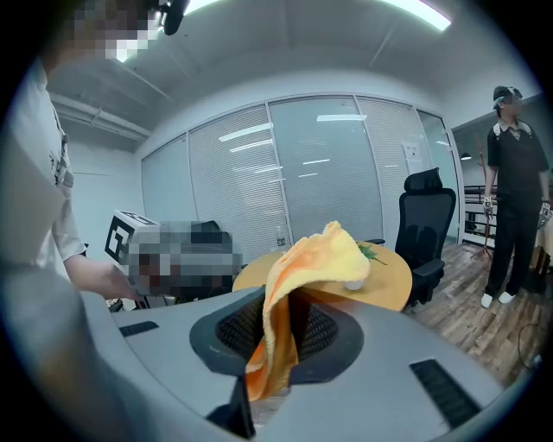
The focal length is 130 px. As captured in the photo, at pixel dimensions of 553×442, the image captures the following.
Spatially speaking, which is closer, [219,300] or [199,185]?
[219,300]

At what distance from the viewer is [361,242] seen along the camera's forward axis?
0.98m

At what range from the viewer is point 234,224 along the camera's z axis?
1488 millimetres

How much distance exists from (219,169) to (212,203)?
1.374 feet

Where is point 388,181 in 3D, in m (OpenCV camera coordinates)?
(1.353, -0.459, 1.295)

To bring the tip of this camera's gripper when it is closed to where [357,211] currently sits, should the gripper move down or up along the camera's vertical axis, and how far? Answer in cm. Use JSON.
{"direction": "up", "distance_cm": 14.5}

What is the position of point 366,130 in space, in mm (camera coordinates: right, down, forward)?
(1099, -1096, 1256)

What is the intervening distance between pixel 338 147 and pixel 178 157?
2.12 meters

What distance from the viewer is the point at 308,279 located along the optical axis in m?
0.08

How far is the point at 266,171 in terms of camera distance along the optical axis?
140.2cm

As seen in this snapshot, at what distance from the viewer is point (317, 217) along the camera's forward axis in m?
1.41

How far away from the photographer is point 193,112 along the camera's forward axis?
140.8 cm

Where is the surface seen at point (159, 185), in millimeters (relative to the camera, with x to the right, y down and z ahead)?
(-1813, -520, 1567)

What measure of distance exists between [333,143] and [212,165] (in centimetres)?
147.8

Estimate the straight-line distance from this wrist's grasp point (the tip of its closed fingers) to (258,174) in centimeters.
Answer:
143.2

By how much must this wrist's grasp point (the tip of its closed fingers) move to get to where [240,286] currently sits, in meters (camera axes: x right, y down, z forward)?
(-0.204, 0.327, 0.572)

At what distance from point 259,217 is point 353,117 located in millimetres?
1716

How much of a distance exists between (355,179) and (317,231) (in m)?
0.75

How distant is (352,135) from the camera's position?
1.29 metres

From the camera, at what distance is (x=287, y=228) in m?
1.44

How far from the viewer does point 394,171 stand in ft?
4.18

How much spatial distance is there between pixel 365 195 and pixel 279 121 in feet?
4.35

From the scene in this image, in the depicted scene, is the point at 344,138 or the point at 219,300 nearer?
the point at 219,300

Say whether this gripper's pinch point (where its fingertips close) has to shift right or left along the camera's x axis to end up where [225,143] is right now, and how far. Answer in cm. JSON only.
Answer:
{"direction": "left", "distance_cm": 64.3}
